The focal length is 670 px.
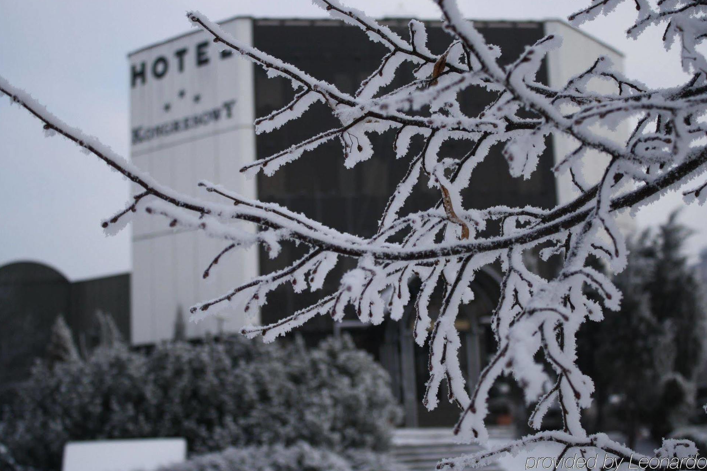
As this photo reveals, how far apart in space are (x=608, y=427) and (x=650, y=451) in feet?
8.59

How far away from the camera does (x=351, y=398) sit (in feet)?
35.9

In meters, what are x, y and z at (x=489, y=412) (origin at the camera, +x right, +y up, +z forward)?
(0.20, -0.26, 0.97)

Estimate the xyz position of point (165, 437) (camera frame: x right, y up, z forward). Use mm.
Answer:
(-2896, -3107, 10260)

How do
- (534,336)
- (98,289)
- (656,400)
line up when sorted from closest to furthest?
(534,336)
(656,400)
(98,289)

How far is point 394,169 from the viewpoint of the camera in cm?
1714

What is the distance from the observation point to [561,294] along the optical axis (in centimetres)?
93

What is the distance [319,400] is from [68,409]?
164 inches

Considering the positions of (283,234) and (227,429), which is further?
(227,429)

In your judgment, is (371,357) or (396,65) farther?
(371,357)

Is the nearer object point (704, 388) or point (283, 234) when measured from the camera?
point (283, 234)

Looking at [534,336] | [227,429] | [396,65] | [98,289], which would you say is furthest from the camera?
[98,289]

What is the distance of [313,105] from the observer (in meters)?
14.5

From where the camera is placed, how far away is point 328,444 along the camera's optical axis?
1023cm

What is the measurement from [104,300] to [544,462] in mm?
24177

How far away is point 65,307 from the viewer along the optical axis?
25.5 metres

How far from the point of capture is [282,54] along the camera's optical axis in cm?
1659

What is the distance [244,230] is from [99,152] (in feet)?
0.76

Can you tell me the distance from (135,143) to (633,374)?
52.2ft

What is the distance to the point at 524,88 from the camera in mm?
916

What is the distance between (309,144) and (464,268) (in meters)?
0.42

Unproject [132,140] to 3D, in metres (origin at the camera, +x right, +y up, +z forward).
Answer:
(-7.12, 3.06, 21.41)

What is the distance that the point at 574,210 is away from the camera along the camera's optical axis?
128cm
